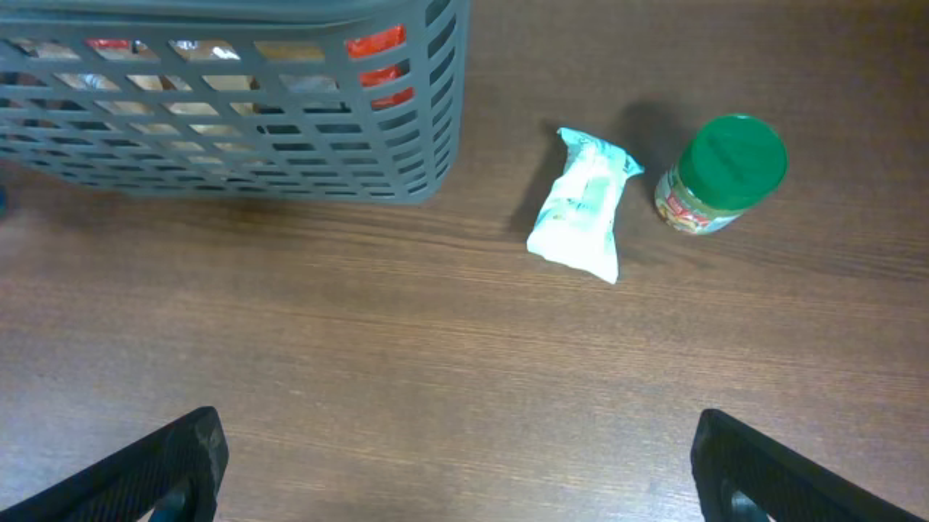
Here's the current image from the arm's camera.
If a scanner moves across this frame right to left, which of the white pouch at pixel (572, 239) or the green-lidded jar at pixel (727, 173) gets scanned earlier?
[A] the green-lidded jar
[B] the white pouch
A
Suppose a robot must pull the green-lidded jar at pixel (727, 173), not push it, so it ends up further off-centre in the image. Which side of the green-lidded jar at pixel (727, 173) should the gripper hold, right or left?
[A] right
[B] left
A
